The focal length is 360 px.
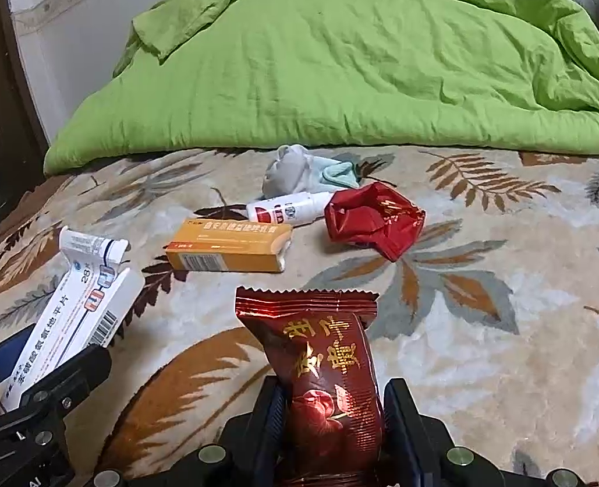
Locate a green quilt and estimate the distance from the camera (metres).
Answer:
[368, 61], 0.505 metres

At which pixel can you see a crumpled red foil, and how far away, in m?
(374, 227), 0.280 m

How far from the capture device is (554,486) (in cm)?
4.9

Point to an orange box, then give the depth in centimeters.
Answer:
[228, 244], 27.9 centimeters

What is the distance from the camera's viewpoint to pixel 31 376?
139mm

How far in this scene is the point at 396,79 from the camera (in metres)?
0.493

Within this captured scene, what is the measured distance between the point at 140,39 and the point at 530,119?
0.714 meters

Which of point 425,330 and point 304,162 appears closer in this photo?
point 425,330

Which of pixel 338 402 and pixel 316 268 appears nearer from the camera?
pixel 338 402

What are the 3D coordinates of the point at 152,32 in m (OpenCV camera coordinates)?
(-0.293, -0.423, 0.573)

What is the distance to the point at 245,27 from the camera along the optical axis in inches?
20.65

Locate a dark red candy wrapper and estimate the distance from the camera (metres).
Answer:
[324,387], 0.094 metres

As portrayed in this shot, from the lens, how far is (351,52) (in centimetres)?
51.0

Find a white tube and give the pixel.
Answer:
[286,210]

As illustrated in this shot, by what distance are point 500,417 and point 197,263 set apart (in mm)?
249

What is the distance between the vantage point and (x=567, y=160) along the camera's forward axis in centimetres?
39.5

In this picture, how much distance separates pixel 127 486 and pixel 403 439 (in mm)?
70

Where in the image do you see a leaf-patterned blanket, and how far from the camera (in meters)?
(542, 358), 0.171 meters

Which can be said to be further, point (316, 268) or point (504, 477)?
point (316, 268)

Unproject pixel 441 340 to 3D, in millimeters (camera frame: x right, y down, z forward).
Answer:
(87, 58, 202)

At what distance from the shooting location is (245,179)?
43.0 centimetres

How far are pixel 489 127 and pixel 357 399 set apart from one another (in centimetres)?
45.4

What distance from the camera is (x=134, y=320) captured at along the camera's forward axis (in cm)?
25.6
